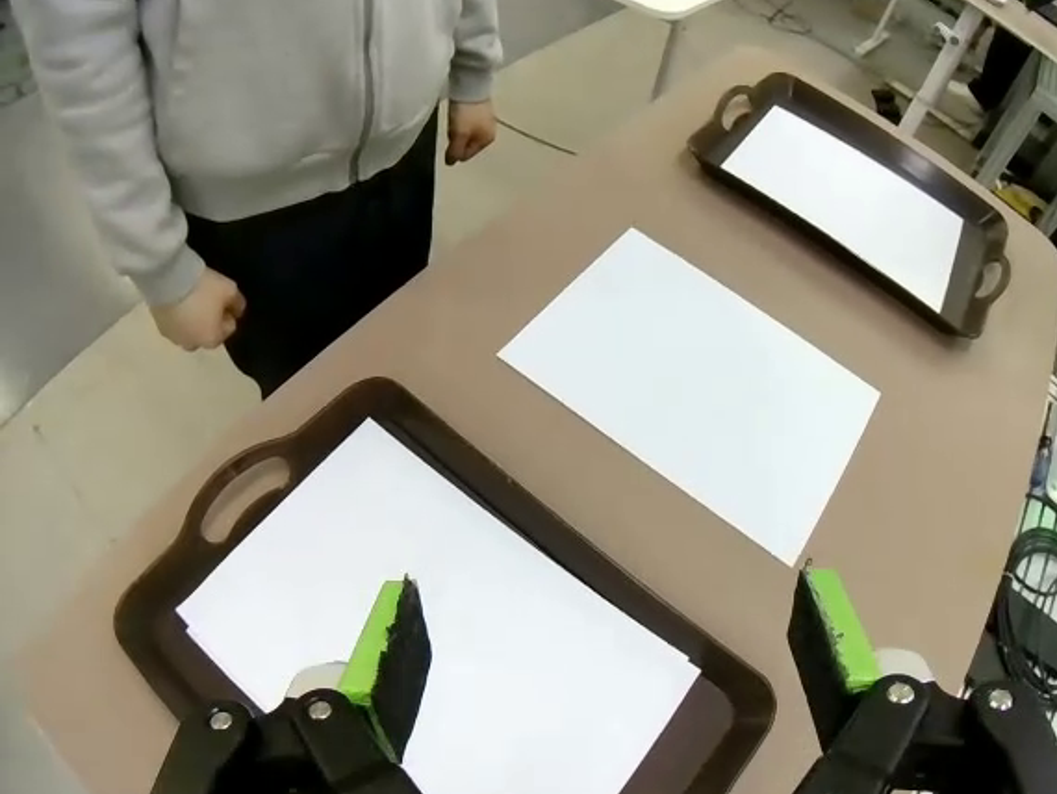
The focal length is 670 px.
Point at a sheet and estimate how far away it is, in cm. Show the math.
Pixel: (724, 399)
Edge pixels: (564, 290), (839, 482)
Span in pixels = sqrt((839 - 564)^2 + (482 - 290)^2) = 335 px
Physical span: about 29.7 cm
Distance = focal length * physical span / span in pixels = 670 * 29.7 / 335 = 59.4 cm
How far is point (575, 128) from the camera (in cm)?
214.1
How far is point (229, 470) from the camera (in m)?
0.421
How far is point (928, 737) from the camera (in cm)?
8.8
